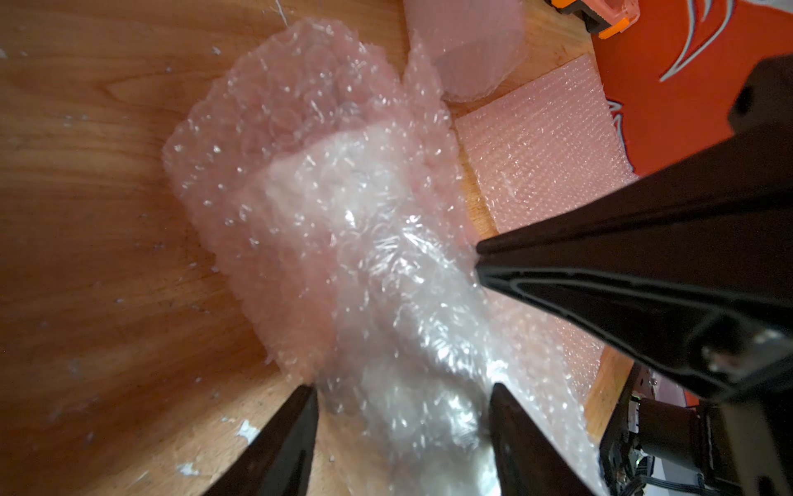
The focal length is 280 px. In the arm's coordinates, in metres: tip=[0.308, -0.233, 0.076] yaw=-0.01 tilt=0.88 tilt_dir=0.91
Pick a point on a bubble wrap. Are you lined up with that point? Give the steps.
Bubble wrap: pixel (541, 141)
Where the gripper would land if it went straight down: (331, 365)
Offset right in the picture ≈ 0.232 m
Offset up in the picture ≈ 0.190 m
Picture right, in the arm's axes = (cos(yaw), sin(yaw)) = (cos(-0.01), sin(-0.01)) = (1.000, -0.010)
Picture up, in the arm's axes = (-sin(yaw), cos(yaw)) = (0.010, 1.000)
Move = offset right × picture right + offset up × picture up = 0.232 × (1.000, -0.010) + 0.190 × (0.010, 1.000) = (0.234, 0.188) m
Goal = tip + move = (0.308, -0.233) + (0.234, 0.188) = (0.542, -0.045) m
Length of the move = √(0.234² + 0.188²) = 0.300 m
Lined up (within 0.02 m)? 0.300 ≥ 0.02, so no
